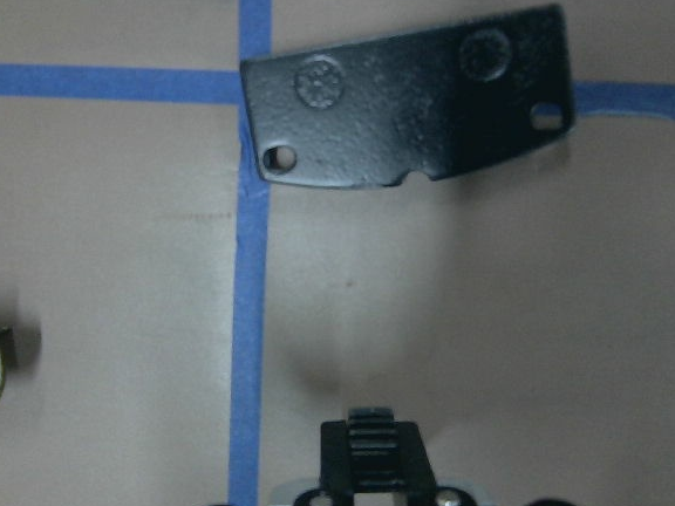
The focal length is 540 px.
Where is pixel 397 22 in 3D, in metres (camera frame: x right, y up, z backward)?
(0.017, 0.067, -0.159)

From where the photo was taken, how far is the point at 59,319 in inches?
7.01

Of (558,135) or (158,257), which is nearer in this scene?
(558,135)

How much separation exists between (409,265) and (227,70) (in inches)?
3.18

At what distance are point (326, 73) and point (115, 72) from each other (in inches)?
2.65

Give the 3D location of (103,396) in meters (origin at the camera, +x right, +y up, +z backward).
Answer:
(-0.078, -0.048, -0.180)

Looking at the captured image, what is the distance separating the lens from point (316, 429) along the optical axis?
0.175m

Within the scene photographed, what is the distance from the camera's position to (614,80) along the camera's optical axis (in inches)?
6.15

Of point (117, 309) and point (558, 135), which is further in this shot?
point (117, 309)

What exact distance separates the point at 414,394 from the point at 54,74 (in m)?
0.151

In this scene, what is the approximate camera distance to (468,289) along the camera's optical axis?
166mm

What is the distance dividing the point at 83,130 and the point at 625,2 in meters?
0.164

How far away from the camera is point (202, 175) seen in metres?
0.169

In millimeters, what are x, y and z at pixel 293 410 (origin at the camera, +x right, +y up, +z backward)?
(-14, -51, -175)

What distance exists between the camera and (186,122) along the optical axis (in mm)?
167

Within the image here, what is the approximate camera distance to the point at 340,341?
0.561ft

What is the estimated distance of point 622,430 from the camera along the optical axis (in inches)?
6.57

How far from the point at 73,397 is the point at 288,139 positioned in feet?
0.372

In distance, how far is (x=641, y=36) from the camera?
15.4cm

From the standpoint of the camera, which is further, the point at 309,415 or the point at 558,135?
the point at 309,415

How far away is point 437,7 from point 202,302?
0.373 ft
